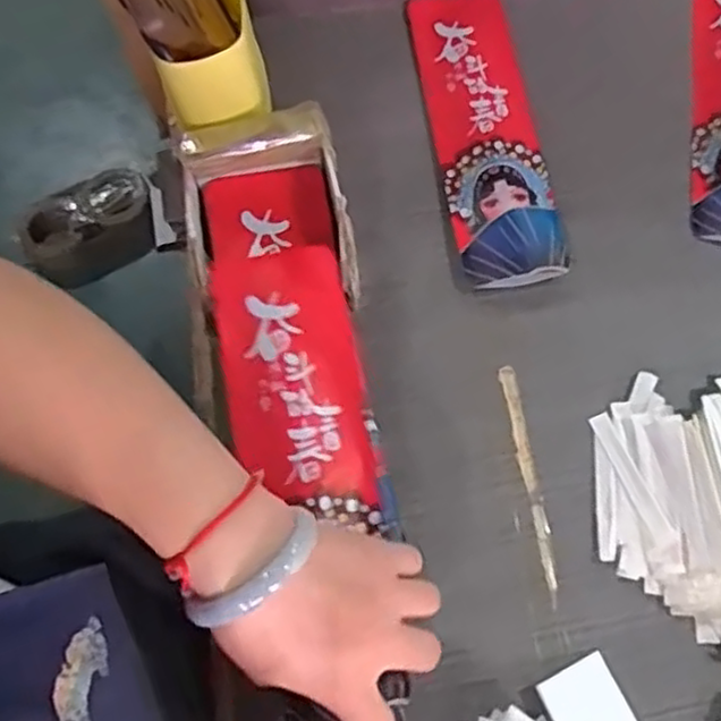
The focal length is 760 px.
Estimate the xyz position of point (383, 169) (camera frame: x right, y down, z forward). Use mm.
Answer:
(19, -147, 576)

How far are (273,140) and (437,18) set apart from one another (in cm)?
20.9

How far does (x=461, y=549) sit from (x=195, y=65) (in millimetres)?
345

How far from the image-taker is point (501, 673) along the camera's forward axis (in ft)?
1.50

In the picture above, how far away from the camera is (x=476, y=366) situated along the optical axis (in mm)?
521

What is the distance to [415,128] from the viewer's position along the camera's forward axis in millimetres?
583

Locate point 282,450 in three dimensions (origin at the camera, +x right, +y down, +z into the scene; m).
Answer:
(-0.043, 0.051, 0.458)

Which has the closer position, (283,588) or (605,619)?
(283,588)

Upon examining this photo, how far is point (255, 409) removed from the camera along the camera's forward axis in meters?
0.47

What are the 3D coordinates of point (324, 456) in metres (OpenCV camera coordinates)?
(-0.019, 0.055, 0.462)

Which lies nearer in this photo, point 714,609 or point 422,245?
point 714,609

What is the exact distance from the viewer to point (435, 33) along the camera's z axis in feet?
2.00

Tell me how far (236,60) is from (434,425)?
269mm

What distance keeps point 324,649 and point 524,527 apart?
17.0 cm

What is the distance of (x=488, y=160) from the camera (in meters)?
0.56

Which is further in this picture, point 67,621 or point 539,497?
point 539,497

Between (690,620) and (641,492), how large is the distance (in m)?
0.08

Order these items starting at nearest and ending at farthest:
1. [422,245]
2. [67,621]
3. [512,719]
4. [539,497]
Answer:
[67,621]
[512,719]
[539,497]
[422,245]

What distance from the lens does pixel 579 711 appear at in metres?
0.44

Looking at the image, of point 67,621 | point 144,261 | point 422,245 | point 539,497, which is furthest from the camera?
point 144,261

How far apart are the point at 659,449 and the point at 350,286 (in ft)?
0.75

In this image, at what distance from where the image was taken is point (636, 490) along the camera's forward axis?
478 millimetres

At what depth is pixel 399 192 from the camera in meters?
0.57
